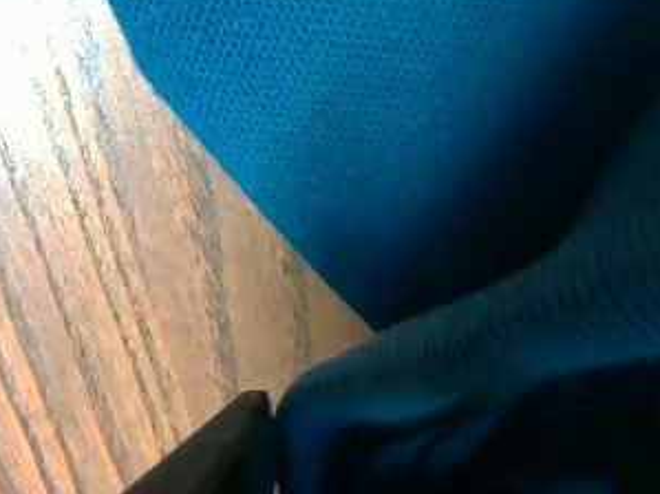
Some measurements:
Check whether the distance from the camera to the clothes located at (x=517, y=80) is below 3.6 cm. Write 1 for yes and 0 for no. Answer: 0
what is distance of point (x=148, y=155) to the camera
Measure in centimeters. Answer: 11.5 cm
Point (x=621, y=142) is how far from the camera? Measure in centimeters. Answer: 8.8 cm
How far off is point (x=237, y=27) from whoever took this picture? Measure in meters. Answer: 0.085 m
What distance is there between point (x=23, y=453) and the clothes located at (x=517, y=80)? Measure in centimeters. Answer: 10.9 cm
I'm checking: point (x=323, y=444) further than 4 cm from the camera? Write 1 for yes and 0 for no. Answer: 1
